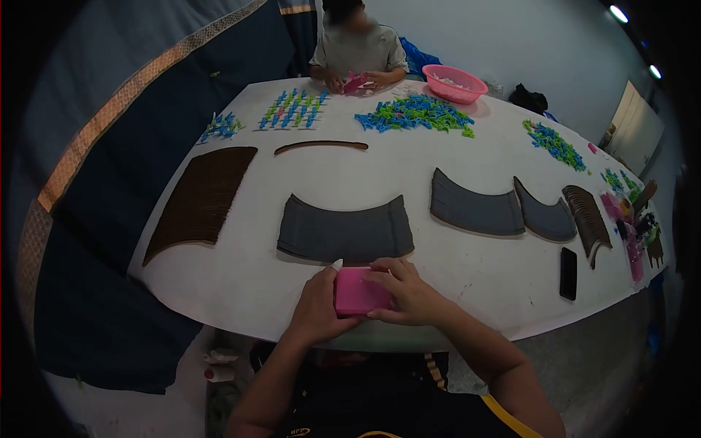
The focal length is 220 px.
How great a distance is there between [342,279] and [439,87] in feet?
3.174

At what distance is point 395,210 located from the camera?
53.3 cm

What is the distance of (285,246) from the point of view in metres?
0.488

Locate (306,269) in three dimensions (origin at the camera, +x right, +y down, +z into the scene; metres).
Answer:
(-0.091, 0.102, 0.463)

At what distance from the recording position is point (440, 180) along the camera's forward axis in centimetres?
58.7

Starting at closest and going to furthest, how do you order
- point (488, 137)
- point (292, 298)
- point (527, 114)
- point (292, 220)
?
point (292, 298) < point (292, 220) < point (488, 137) < point (527, 114)

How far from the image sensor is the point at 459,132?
73.2 cm

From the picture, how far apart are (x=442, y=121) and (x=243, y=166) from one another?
0.727m

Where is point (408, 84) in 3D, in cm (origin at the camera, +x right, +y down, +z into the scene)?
(29.4, -68.5, 94.3)

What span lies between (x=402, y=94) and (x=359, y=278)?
85.3 centimetres

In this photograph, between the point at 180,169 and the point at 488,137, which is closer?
the point at 180,169

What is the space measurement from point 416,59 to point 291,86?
5.062 ft

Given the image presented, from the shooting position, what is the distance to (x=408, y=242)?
0.491m

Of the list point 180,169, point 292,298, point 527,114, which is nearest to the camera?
point 292,298

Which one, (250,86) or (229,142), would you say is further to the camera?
(250,86)

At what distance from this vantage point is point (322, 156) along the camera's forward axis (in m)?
0.650

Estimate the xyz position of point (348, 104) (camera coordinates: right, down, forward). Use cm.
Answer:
(-0.5, -48.1, 83.4)

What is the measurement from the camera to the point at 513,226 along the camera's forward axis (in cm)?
50.1

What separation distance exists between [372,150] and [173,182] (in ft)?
2.319

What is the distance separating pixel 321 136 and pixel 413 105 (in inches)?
15.46

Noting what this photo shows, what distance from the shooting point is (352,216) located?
52.5 cm

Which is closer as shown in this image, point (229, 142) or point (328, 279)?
point (328, 279)

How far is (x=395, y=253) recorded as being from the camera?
47.7 cm
